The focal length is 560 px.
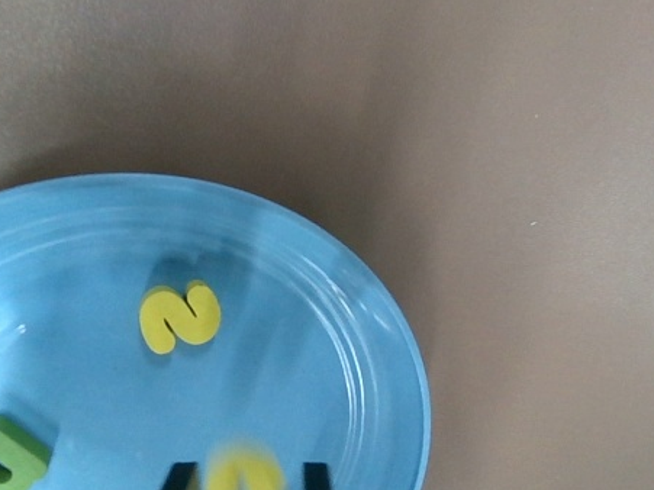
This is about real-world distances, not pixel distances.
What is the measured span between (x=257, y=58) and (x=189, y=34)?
0.067 feet

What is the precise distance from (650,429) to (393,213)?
0.601 feet

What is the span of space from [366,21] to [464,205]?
72mm

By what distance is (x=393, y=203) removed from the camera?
0.195 metres

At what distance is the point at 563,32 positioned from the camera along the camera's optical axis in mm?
202

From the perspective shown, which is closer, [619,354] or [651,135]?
[651,135]

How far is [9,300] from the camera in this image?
0.498 feet

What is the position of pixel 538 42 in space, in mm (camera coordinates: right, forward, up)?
(71, 199, 68)

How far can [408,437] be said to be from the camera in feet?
0.642

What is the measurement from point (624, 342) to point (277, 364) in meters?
0.161

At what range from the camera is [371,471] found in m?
0.201

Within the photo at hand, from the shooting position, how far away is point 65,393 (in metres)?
0.165

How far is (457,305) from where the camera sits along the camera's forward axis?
21.5 centimetres

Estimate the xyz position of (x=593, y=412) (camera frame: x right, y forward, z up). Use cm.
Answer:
(12.0, 25.7, -7.6)

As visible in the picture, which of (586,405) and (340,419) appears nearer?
(340,419)

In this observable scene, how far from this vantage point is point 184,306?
165 millimetres

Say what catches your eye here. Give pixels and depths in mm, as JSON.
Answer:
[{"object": "blue plate", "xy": [35, 305], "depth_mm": 155}]

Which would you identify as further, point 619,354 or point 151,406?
point 619,354
